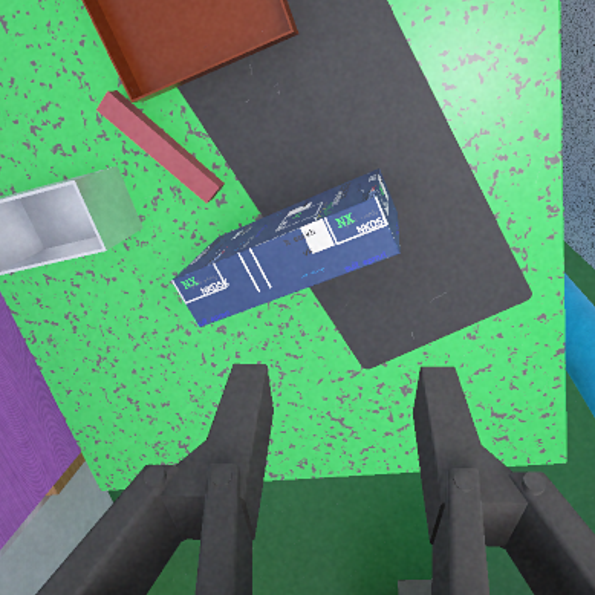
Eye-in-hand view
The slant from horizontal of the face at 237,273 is 0°.
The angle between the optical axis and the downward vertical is 28°.
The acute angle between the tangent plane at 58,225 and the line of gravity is 90°.
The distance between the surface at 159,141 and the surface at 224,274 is 17.0 cm.
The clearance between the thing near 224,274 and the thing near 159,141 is 3.9 cm.
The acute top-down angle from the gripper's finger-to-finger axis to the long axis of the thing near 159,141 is 42°.
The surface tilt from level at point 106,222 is 90°.
